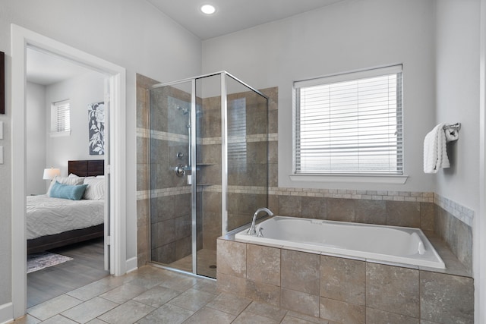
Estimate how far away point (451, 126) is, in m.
1.818
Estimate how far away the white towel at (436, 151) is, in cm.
187.7
